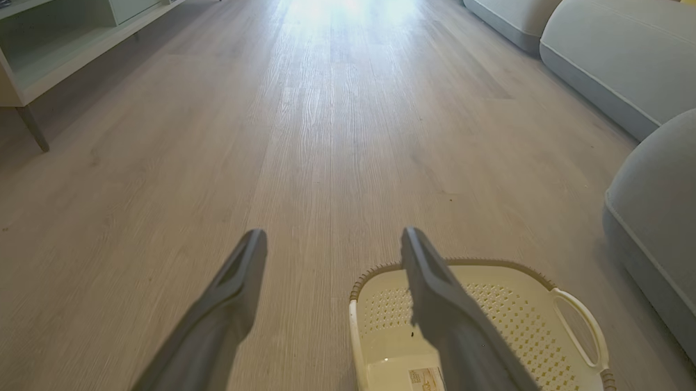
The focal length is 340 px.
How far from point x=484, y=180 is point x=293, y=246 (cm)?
Somewhere around 55.7 centimeters.
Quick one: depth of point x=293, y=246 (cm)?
Looks like 72.1 centimeters.
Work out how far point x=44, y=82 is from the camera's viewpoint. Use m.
The depth is 0.876 meters.
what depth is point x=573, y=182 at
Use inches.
37.7 inches or so.
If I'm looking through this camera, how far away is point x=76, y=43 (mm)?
Maybe 1063 millimeters.
